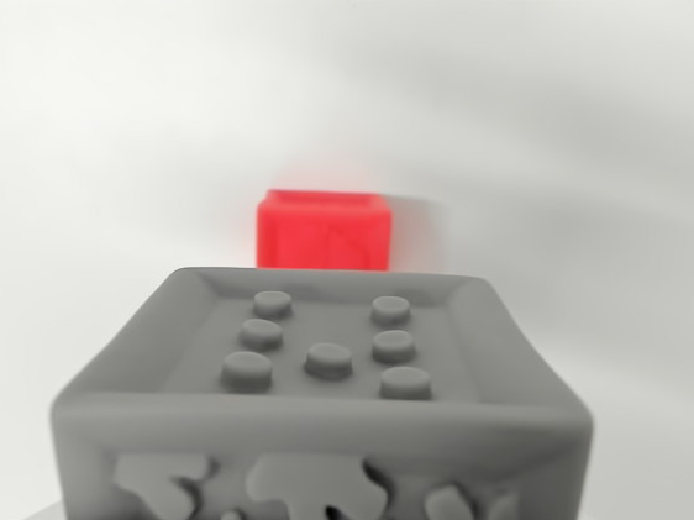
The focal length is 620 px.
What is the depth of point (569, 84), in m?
0.284
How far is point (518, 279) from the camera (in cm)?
30.9
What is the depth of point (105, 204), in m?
0.300
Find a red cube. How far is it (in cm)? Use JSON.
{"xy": [309, 229], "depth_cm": 25.2}
